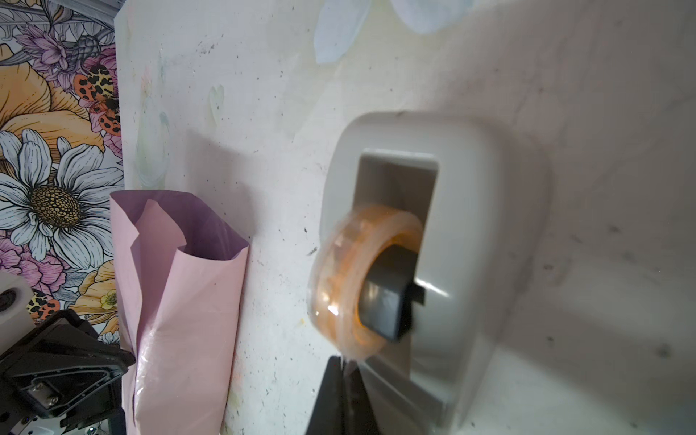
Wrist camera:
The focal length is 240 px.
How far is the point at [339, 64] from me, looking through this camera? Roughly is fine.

0.13 meters

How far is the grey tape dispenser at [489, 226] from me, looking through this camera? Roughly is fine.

0.05 meters

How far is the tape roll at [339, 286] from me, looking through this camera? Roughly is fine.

0.06 meters

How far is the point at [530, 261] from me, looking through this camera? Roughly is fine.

0.08 meters

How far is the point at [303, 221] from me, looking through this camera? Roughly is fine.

0.16 meters

